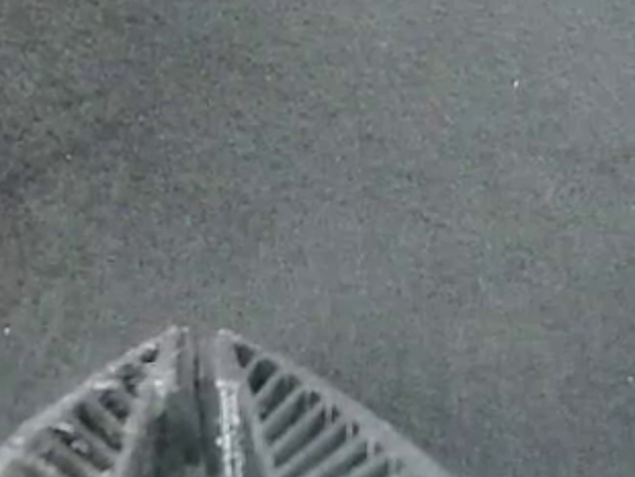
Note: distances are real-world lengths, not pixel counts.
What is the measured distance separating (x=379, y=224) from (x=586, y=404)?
0.183ft

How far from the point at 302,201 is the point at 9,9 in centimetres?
7.6

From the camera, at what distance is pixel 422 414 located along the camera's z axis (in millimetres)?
184

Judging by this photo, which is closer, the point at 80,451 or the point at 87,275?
the point at 80,451

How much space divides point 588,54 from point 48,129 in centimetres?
13.5

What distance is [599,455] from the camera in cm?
19.1

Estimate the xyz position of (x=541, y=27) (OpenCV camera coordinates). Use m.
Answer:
(0.056, -0.053, 0.237)

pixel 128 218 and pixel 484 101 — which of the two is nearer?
pixel 128 218

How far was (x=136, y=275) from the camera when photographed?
0.589 feet

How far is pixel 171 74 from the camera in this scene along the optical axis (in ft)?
0.660

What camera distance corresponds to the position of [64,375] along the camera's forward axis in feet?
0.550

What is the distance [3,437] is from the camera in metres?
0.160

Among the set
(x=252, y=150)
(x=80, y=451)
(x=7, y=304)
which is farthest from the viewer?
(x=252, y=150)

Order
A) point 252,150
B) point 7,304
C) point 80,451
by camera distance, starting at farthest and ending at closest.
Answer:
point 252,150, point 7,304, point 80,451

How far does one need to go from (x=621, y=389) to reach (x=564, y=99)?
2.83 inches

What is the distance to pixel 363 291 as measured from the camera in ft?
0.628

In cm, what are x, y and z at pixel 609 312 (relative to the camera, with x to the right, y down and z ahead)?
(6.3, 1.6, 20.6)

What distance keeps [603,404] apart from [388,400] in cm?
4.6

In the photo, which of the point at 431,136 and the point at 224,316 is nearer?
the point at 224,316

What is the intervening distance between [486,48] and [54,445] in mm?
157

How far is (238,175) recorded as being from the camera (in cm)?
19.5

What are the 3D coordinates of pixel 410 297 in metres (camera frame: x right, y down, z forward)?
(0.019, 0.012, 0.194)

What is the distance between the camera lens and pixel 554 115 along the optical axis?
0.739ft
